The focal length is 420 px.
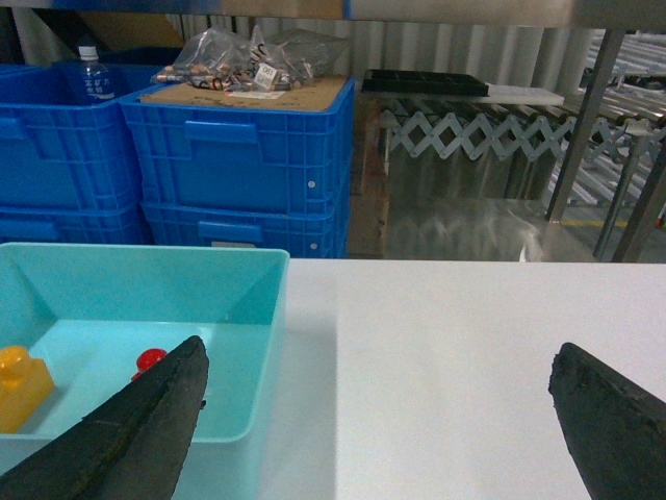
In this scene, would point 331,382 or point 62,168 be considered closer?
point 331,382

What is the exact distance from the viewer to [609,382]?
0.083m

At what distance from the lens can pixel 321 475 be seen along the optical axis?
34.0cm

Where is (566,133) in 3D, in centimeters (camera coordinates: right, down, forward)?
(83.2, -46.3, 150.1)

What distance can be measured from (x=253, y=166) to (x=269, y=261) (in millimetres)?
227

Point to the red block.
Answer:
(151, 359)

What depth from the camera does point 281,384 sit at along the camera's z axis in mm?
419

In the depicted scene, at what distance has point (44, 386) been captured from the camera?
0.386 meters

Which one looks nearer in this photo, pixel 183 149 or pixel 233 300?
pixel 233 300

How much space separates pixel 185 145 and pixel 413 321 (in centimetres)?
41.4

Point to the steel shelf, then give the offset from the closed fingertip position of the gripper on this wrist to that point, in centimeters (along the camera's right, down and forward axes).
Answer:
(580, 136), offset (71.8, -39.6, 113.8)

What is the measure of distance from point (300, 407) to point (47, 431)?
0.707ft

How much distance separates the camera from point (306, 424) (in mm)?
380

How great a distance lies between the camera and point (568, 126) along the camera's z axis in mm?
1480

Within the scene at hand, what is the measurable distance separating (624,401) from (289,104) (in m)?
0.680

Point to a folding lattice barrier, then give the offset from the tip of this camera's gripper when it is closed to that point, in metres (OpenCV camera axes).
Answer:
(468,136), offset (0.461, -0.468, 1.387)

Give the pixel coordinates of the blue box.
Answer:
(273, 314)

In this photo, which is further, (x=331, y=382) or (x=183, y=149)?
(x=183, y=149)

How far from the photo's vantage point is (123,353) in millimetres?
444

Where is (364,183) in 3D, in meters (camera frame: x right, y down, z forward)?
(0.070, -0.199, 1.078)

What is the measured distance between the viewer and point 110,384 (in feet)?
1.331
